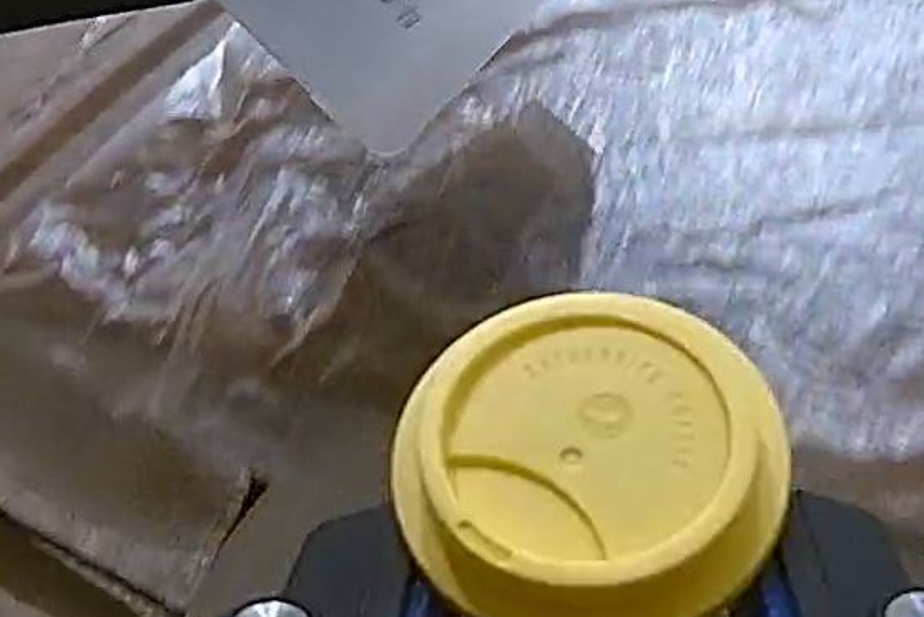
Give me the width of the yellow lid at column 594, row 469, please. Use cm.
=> About 3.3 centimetres, judging by the image.
